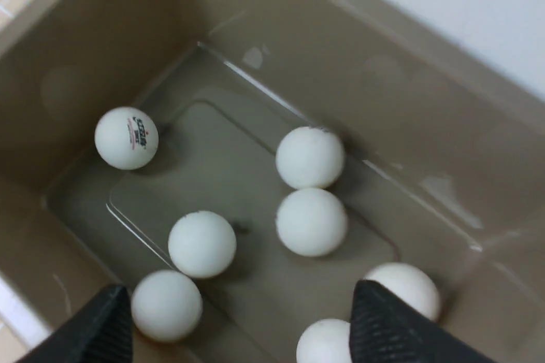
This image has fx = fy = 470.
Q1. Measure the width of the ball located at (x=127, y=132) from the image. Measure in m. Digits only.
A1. 0.039

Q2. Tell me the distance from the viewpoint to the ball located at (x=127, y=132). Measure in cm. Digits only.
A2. 28.8

